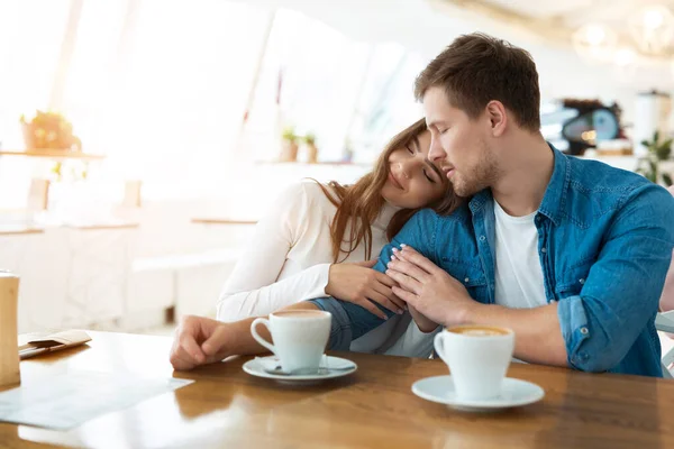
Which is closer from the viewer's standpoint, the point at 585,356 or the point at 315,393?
the point at 315,393

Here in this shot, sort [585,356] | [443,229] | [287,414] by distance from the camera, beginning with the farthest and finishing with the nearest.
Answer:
[443,229], [585,356], [287,414]

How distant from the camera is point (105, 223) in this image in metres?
5.61

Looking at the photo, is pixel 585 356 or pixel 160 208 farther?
pixel 160 208

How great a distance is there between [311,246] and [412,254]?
44cm

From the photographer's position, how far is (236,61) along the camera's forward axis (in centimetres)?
828

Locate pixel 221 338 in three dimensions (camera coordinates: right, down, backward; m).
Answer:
(-0.19, 0.19, -1.43)

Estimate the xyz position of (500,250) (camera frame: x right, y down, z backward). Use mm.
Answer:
(350, 56, -1838)

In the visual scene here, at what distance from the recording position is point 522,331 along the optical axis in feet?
4.92

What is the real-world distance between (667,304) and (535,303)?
985 millimetres

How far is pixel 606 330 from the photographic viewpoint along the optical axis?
1493mm

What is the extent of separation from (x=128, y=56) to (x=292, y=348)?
6066mm

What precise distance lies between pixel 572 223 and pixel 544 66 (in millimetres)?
9547

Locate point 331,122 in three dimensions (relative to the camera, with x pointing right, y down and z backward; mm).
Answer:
(-62, -1237, -10453)

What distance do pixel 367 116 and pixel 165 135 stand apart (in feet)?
12.3

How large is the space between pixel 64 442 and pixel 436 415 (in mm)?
451

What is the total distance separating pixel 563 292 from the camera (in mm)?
1720

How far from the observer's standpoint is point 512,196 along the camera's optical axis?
1.86 metres

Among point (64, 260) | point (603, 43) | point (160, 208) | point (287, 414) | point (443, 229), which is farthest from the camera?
point (603, 43)

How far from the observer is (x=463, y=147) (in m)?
1.82

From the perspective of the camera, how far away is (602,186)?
1.74m

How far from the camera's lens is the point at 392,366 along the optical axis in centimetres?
139

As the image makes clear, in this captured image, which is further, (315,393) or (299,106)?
(299,106)
